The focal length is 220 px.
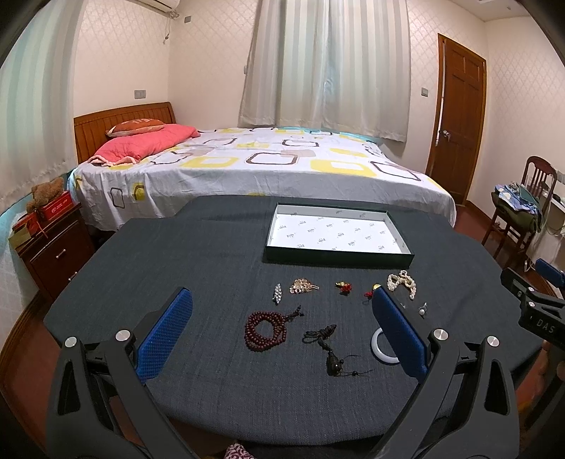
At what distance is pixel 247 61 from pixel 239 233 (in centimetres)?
201.5

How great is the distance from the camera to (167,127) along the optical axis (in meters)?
1.393

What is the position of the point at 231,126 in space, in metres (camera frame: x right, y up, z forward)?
(-0.527, 1.043, 2.023)

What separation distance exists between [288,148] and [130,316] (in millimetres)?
1116

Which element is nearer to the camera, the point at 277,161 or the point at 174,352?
the point at 174,352

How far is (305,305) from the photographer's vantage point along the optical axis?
35.2 centimetres

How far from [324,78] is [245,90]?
0.760 metres

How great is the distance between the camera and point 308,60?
156.6 cm

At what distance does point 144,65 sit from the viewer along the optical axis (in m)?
1.306

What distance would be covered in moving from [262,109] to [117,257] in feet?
6.217

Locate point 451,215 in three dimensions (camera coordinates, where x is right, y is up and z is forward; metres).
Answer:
(0.730, 0.052, 0.733)

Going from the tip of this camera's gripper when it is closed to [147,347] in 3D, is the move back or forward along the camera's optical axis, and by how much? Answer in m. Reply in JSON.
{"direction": "back", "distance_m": 0.069}

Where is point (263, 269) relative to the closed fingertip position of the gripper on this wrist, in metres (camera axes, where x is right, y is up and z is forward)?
(-0.037, -0.048, 0.294)

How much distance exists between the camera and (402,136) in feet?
6.002

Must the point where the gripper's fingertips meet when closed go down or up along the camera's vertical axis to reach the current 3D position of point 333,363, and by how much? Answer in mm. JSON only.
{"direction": "down", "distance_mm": 155}

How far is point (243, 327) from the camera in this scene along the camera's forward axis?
0.308 metres

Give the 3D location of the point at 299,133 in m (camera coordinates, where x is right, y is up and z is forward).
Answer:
(0.146, 0.800, 1.735)

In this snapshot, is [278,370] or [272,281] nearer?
[278,370]

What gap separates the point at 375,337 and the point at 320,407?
13.8cm

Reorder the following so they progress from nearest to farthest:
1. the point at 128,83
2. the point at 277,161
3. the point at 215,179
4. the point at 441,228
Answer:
the point at 441,228
the point at 215,179
the point at 277,161
the point at 128,83

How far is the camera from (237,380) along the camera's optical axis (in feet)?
0.758

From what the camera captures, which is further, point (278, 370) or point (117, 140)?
point (117, 140)

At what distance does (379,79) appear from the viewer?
155.2cm

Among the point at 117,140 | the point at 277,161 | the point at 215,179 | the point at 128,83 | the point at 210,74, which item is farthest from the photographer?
the point at 210,74

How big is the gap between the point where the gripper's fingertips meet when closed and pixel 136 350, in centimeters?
9.1

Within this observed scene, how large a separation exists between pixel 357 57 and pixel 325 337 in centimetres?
220.7

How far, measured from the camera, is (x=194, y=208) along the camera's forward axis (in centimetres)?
68.0
